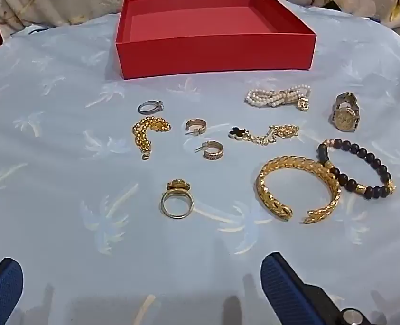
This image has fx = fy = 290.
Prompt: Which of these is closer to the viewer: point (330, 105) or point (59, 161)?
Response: I'd say point (59, 161).

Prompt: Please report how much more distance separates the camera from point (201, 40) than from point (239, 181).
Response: by 0.104 meters

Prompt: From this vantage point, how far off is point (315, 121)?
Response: Close to 0.264 meters.

